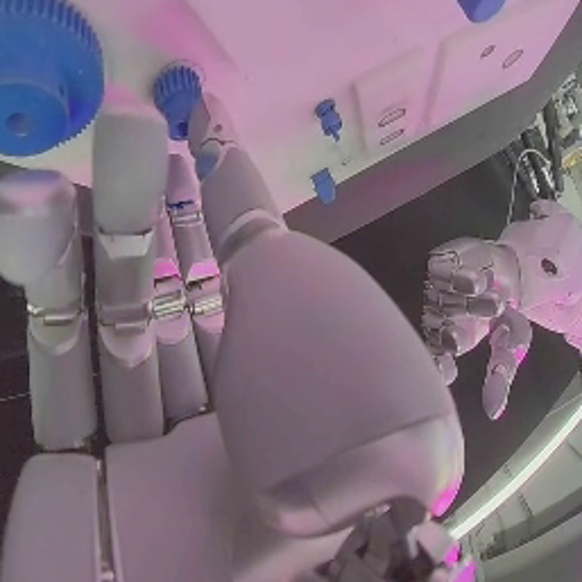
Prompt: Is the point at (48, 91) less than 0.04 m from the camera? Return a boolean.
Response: False

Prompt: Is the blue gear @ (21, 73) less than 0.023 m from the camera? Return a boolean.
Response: False

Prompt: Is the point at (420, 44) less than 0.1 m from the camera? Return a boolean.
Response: False

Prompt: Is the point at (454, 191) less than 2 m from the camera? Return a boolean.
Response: True

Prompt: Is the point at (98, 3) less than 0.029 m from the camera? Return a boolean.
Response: False

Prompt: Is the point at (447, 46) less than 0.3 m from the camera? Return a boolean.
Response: True

